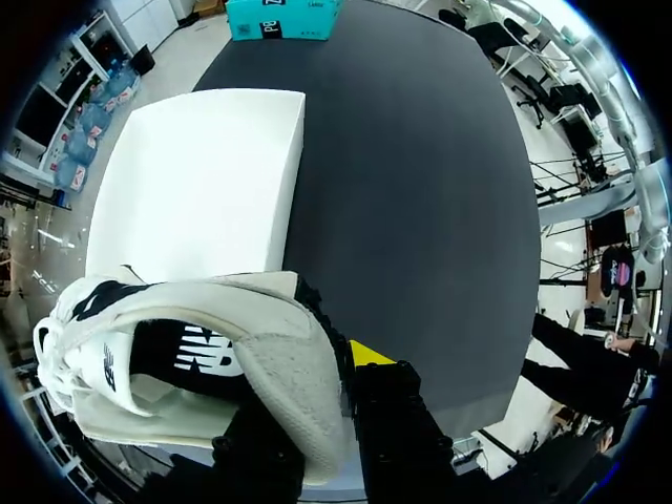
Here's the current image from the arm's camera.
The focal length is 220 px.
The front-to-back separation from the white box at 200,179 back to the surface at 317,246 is 6 in.
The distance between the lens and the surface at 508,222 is 16 in.
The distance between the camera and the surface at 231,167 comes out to 8 in.
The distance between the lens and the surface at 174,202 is 8 in.
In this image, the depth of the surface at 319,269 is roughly 14 in.
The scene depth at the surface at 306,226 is 14 in.
